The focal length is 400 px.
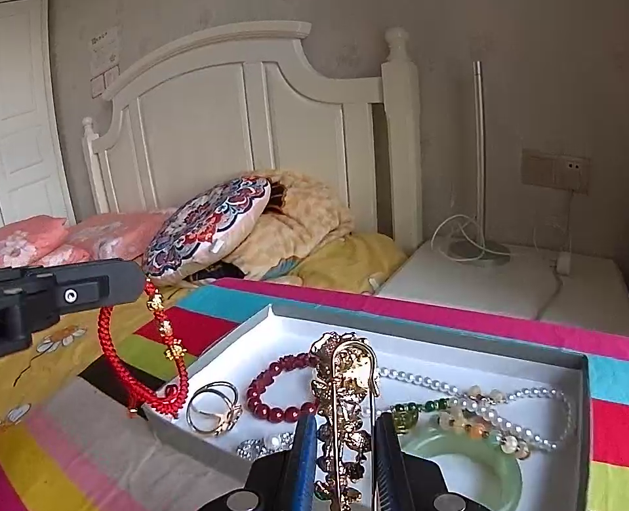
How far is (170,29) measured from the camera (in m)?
1.30

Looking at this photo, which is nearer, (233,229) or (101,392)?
(101,392)

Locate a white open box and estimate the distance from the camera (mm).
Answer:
(580,418), 210 mm

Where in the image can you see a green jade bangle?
(498, 471)

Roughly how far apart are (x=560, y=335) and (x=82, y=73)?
7.156 feet

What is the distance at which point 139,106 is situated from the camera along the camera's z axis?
1441mm

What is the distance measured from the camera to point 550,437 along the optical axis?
216 millimetres

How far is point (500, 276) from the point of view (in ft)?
2.57

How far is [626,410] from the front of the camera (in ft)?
0.73

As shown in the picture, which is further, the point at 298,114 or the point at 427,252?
the point at 298,114

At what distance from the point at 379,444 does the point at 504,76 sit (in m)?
0.99

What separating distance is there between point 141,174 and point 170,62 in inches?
19.57

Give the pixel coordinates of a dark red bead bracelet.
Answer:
[275,392]

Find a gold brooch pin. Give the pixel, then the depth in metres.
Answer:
(351, 418), 0.112 metres

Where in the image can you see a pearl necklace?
(479, 399)

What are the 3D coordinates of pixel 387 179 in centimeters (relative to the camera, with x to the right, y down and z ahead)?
(19.0, -20.6, 105.9)

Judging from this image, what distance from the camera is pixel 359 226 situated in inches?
45.09

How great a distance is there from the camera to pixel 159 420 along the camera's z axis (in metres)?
0.25

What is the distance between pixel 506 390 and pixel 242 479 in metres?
0.20

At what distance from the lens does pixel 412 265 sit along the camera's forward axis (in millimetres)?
877

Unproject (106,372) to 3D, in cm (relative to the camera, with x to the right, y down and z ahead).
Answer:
(-22.0, 11.3, 37.1)

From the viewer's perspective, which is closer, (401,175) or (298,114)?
(401,175)
